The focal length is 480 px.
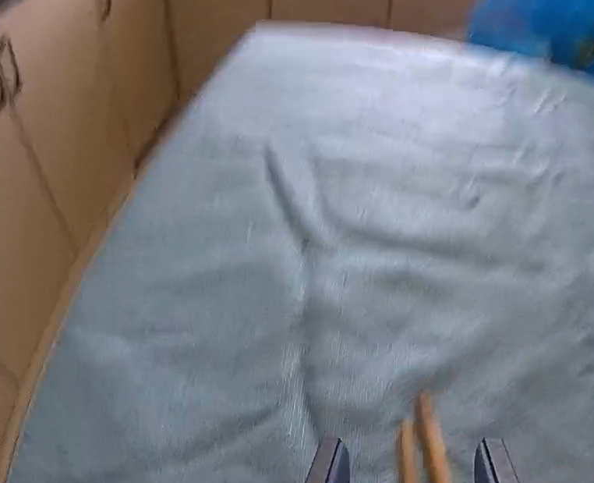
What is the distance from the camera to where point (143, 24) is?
1.351m

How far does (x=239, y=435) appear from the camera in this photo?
0.707 feet

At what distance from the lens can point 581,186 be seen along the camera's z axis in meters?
0.335

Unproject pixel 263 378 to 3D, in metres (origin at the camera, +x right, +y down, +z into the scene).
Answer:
(-0.019, 0.068, 0.236)

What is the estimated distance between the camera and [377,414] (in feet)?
0.718

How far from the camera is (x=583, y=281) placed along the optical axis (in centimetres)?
27.0

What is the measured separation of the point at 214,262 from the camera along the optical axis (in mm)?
289

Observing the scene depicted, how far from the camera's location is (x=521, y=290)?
267mm

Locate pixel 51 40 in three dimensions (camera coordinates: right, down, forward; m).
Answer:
(-0.595, -0.485, 0.950)

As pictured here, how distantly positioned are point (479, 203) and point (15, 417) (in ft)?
3.600

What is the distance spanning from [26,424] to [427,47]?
503mm

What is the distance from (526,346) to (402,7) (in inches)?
52.56

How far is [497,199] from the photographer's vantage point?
32.2 cm

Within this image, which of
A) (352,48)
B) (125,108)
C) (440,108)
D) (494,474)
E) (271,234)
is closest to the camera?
(494,474)

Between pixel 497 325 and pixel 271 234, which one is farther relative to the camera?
pixel 271 234

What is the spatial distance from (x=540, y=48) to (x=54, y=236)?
1.129m

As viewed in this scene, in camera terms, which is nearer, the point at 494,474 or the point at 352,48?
the point at 494,474

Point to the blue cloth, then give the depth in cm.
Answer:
(341, 275), 27.9 cm
